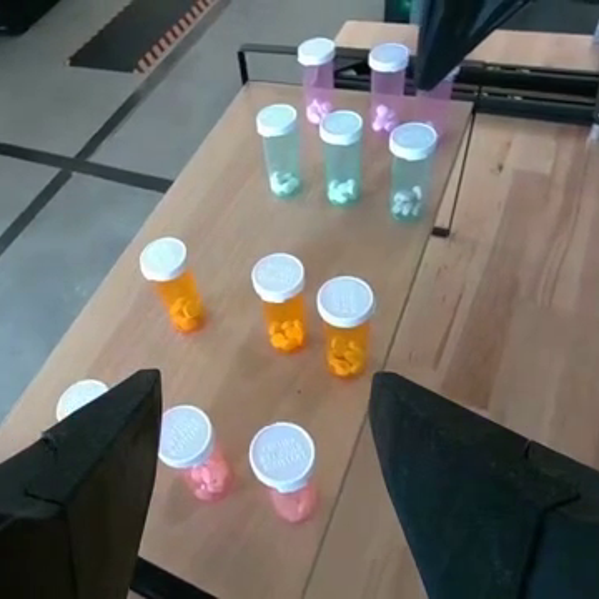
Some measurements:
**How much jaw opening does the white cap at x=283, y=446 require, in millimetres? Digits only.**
26

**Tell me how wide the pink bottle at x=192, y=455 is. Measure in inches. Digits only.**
0.8

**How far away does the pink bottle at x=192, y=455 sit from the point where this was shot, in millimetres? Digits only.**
229

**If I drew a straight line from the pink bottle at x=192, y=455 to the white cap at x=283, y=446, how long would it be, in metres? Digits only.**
0.039

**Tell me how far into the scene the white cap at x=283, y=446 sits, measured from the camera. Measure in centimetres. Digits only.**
22.2

